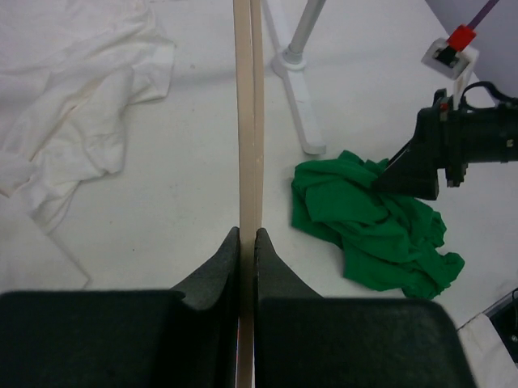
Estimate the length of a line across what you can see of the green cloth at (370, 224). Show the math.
Physical span ≈ 27.7 cm
Opposite edges: (308, 162), (440, 292)
Span in the image = √((440 - 308)² + (292 - 162)²) = 185 px
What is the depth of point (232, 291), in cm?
9.4
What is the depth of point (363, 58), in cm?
63.0
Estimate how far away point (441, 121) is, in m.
0.32
